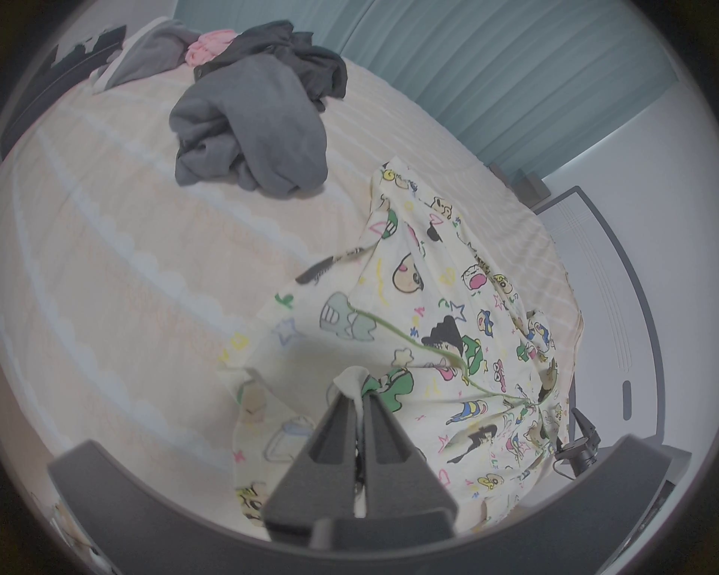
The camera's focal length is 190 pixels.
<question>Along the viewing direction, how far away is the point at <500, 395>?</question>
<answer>20.7 cm</answer>
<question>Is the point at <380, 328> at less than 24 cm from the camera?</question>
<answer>yes</answer>
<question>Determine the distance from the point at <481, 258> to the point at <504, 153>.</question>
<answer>154.8 cm</answer>
